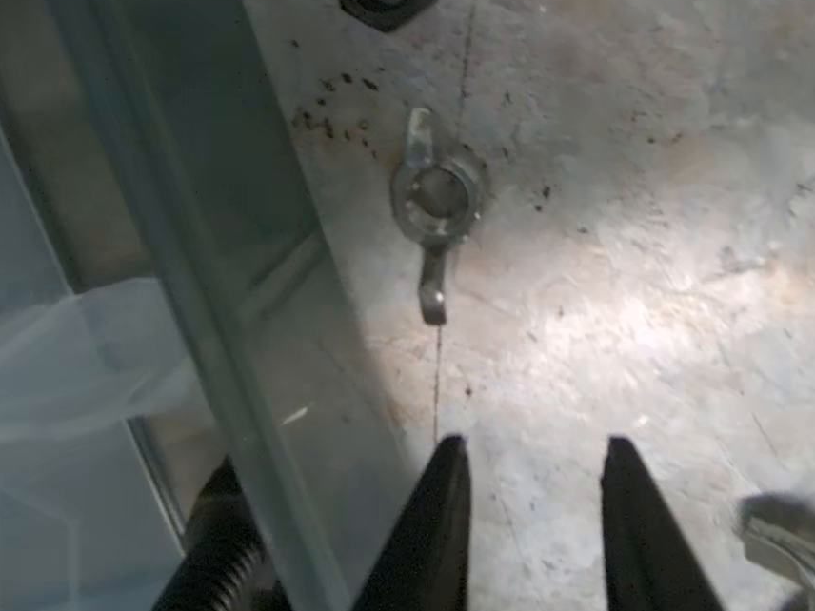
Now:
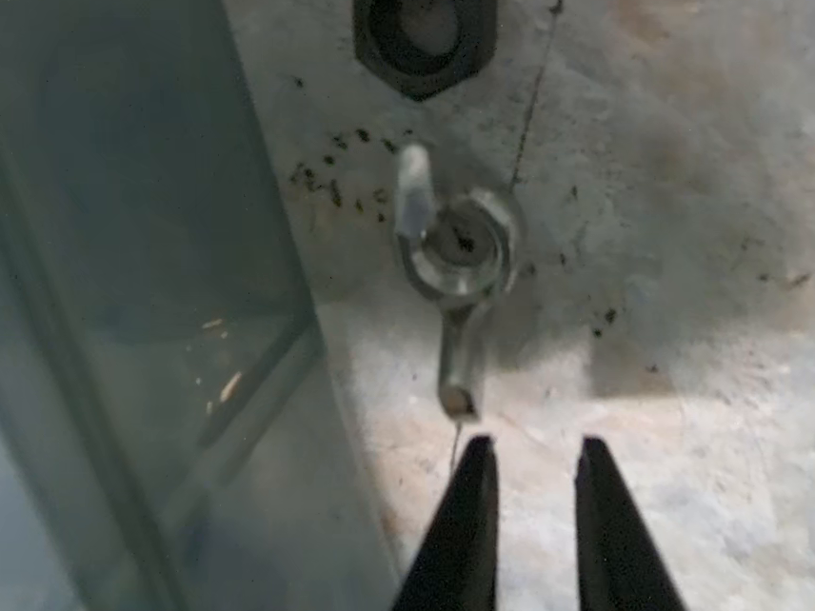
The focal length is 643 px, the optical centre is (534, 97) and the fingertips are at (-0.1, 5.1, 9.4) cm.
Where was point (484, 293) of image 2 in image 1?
[457, 234]
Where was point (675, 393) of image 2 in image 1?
[602, 247]
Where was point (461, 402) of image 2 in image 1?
[438, 314]
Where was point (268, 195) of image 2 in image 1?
[282, 142]
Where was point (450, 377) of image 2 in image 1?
[431, 295]
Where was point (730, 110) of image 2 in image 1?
[608, 18]
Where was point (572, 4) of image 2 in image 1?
out of view
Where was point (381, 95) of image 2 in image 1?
[358, 44]
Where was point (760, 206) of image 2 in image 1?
[639, 86]
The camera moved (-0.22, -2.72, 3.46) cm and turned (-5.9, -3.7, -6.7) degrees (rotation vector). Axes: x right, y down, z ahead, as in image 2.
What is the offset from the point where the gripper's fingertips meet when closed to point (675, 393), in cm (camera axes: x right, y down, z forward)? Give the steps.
Same point in image 1: (602, 247)
Lens distortion: small
Corrected for the turn = (602, 247) rotated by (5.9, 3.7, 6.7) degrees = (629, 189)
Shift in y = 189 - 393 = -204 px
Pixels from centre = 189 - 97 = 92 px
Depth = (focal length * move down - pixels from centre * move ahead) / shift = (643 * (-2.72) - 92 * 3.46) / (-204) = (-1748.96 - 318.32) / (-204) = -2067.28 / (-204) = 10.1 cm
Right of the camera: about 2.2 cm
Down from the camera: about 4.3 cm
From the fingertips = (right, down, depth) - fingertips = (2.2, 4.3, 10.1) - (-0.1, 5.1, 9.4) = (2.3, -0.8, 0.7) cm
Between the fingers? maybe
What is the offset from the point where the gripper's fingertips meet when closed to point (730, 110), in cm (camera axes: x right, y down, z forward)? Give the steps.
Same point in image 1: (608, 18)
Lens distortion: small
Corrected for the turn = (608, 18) rotated by (5.9, 3.7, 6.7) degrees = (665, -39)
Shift in y = -39 - 110 = -149 px
Pixels from centre = -39 - 97 = -136 px
Depth = (focal length * move down - pixels from centre * move ahead) / shift = (643 * (-2.72) - (-136) * 3.46) / (-149) = (-1748.96 - (-470.56)) / (-149) = -1278.4 / (-149) = 8.6 cm
Right of the camera = (x - centre x) * depth / focal length = (730 - 534) * 8.6 / 643 = 2.6 cm
Down from the camera = (y - centre y) * depth / focal length = (110 - 97) * 8.6 / 643 = 0.2 cm
From the fingertips = (right, down, depth) - fingertips = (2.6, 0.2, 8.6) - (-0.1, 5.1, 9.4) = (2.7, -4.9, -0.8) cm
Between the fingers? no
